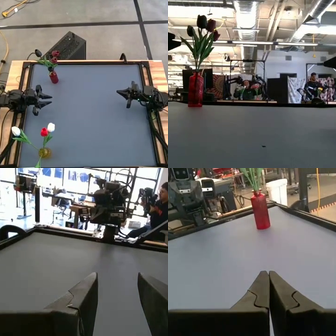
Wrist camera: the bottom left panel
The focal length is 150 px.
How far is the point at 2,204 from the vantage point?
4897 mm

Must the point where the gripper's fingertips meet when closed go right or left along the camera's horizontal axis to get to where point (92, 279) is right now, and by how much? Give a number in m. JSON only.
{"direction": "left", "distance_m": 0.020}

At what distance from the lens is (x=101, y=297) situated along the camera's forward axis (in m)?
0.36

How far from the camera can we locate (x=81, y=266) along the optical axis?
19.61 inches

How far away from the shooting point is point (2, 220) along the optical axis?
413.5cm

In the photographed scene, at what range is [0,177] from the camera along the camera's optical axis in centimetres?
471.4

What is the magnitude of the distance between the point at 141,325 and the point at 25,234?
600 millimetres

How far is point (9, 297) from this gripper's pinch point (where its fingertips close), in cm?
30.7

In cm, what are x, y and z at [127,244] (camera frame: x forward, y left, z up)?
(74.4, -22.1, 3.9)

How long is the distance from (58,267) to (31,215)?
4.82 metres

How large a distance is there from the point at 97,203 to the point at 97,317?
1.343 feet

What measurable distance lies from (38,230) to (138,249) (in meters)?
0.51

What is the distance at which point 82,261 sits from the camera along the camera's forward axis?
53.6 centimetres

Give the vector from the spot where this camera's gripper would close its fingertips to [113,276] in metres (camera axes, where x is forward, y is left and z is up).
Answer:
(0.355, -0.068, -0.054)

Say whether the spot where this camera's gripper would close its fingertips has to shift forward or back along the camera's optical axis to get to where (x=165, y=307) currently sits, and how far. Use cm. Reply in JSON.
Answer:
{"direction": "back", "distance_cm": 4.4}

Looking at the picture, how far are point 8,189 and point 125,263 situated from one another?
524.2cm

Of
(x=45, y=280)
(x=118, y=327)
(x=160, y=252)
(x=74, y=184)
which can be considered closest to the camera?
(x=118, y=327)

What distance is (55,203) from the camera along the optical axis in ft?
14.92

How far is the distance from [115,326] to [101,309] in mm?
50

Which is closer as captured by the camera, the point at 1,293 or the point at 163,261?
the point at 1,293

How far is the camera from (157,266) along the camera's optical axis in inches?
21.93

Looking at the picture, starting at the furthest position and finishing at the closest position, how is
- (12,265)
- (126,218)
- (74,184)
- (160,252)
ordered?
(74,184)
(160,252)
(126,218)
(12,265)

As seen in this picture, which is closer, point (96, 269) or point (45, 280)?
point (45, 280)

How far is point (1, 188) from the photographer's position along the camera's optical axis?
471.1 cm

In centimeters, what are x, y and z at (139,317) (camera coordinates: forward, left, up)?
(31.0, -12.0, -14.1)

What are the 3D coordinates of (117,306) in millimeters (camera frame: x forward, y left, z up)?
(336, -78, -125)
